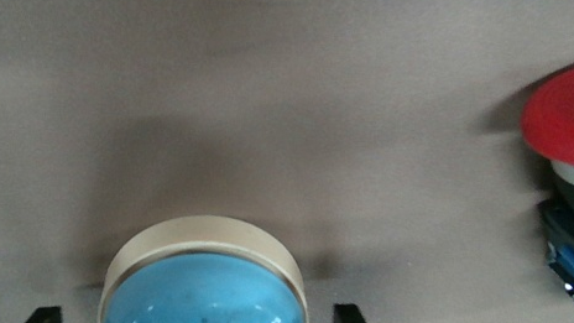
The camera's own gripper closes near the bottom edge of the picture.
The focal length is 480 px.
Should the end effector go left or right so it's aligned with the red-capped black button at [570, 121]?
right
